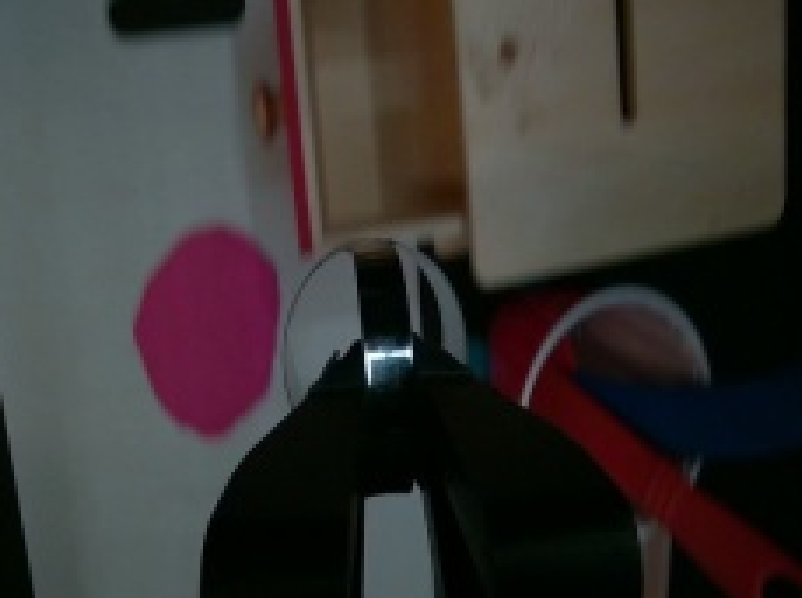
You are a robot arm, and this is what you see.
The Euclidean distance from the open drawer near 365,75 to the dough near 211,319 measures 0.149 m.
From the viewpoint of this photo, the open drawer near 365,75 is 0.331 m away.
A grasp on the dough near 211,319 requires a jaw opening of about 0.087 m.
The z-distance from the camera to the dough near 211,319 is 0.348 m.
